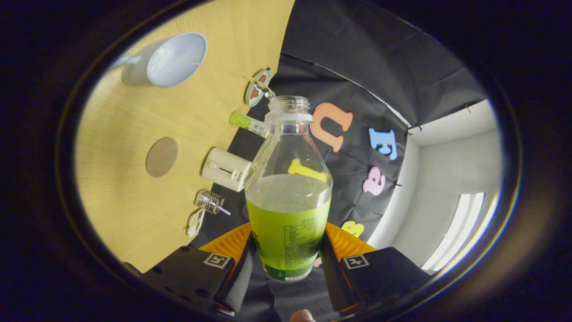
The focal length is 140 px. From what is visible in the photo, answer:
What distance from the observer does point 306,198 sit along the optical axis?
8.7 centimetres

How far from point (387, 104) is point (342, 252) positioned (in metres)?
1.372

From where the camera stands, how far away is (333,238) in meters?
0.102

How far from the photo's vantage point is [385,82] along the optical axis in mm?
709

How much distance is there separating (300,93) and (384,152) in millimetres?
825

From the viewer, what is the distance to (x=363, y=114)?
0.911 m

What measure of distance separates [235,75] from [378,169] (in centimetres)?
114.5

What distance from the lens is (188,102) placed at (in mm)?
272

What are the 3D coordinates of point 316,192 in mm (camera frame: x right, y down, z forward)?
(17, 21, 89)

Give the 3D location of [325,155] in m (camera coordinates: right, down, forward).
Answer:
(0.226, -0.061, 0.888)

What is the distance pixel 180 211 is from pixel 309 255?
23.25 inches

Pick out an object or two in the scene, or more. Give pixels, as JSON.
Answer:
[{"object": "round brown coaster", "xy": [161, 156]}, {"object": "clear juice bottle", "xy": [288, 197]}, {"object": "wooden table", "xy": [125, 188]}, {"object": "white cup", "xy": [171, 60]}]

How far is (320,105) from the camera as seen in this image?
834 mm

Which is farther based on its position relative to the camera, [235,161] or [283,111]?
[235,161]

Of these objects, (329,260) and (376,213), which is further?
(376,213)

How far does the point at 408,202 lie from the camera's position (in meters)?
1.327

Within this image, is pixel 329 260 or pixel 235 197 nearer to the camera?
pixel 329 260

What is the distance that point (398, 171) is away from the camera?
1040 millimetres
